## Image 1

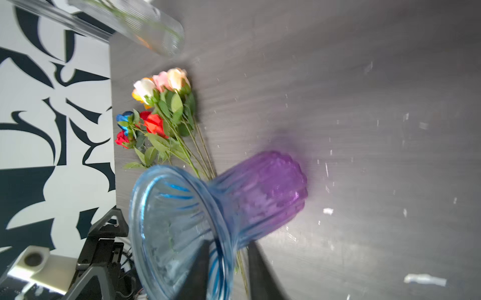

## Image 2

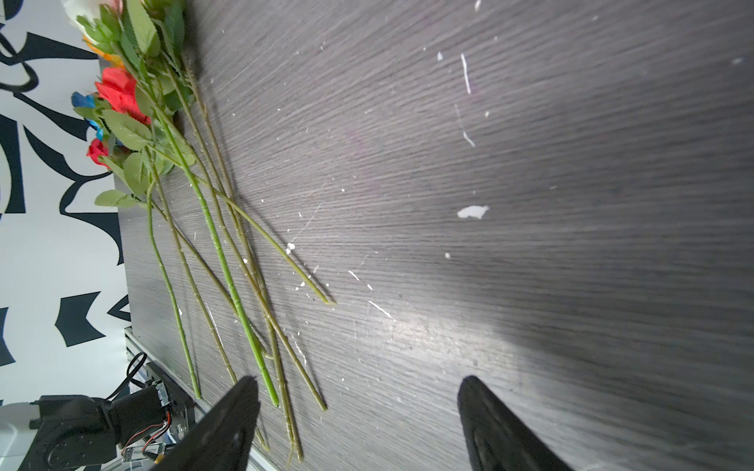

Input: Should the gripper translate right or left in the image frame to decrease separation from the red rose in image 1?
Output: Left
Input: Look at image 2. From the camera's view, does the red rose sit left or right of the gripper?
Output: Left
